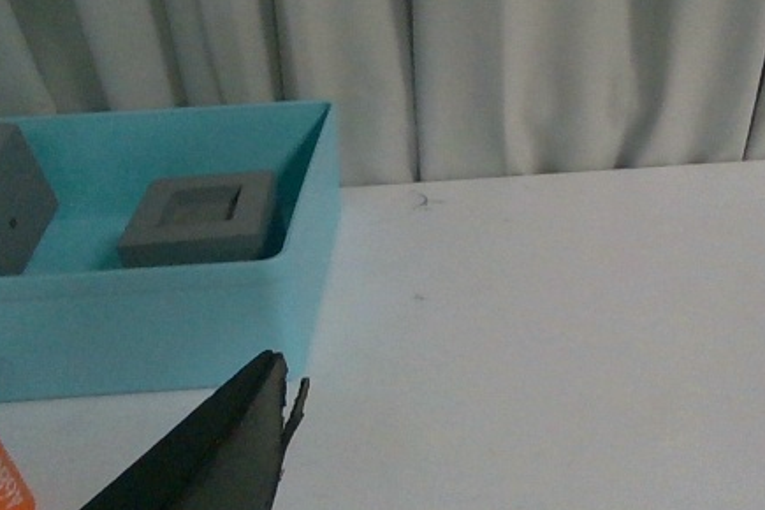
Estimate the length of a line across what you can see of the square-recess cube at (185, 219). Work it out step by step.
Physical span ≈ 9.3 cm
Opposite edges: (129, 223), (271, 214)
Span in the image = √((271 − 129)² + (223 − 214)²) = 142 px
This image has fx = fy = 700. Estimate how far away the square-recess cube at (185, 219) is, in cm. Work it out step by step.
Distance from the camera = focal length × physical span ÷ span in the image = 700 × 9.3 ÷ 142 = 45.8 cm
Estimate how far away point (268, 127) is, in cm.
60.1
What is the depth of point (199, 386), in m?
0.450
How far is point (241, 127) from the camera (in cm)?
59.9
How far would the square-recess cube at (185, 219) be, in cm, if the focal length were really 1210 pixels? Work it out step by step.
Distance from the camera = focal length × physical span ÷ span in the image = 1210 × 9.3 ÷ 142 = 79.2 cm
